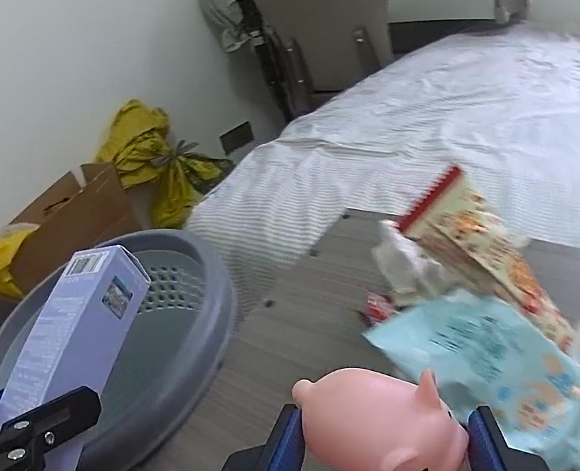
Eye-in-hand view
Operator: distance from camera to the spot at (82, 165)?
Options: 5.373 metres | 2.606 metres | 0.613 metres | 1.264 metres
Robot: 1.264 metres
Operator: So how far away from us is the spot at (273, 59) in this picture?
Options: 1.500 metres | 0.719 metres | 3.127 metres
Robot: 1.500 metres
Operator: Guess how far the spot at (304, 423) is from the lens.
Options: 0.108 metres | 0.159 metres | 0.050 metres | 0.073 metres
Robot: 0.108 metres
